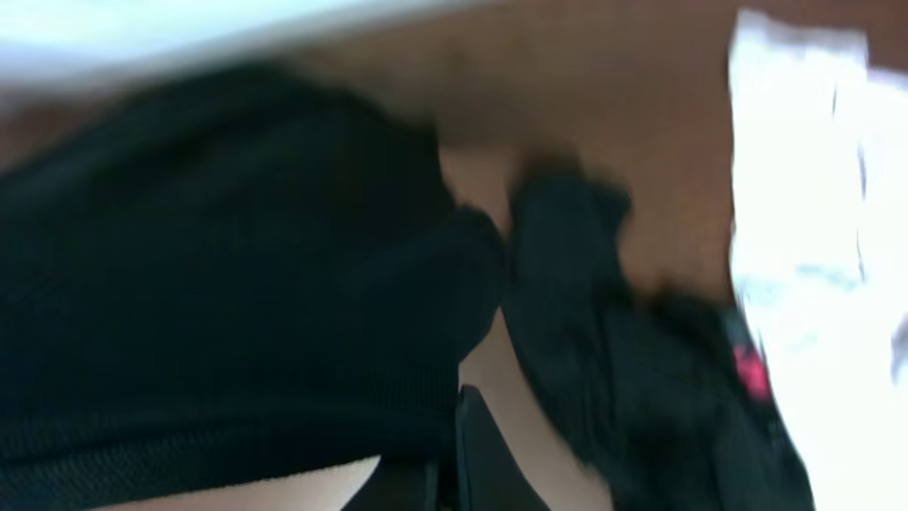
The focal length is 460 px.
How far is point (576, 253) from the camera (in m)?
0.411
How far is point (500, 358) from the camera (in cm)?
43.1
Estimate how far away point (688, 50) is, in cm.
46.0
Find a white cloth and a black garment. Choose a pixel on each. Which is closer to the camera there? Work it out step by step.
White cloth: pixel (817, 108), depth ≈ 42.4 cm
Black garment: pixel (629, 366), depth ≈ 37.8 cm
Depths: 37.8 < 42.4
Answer: black garment
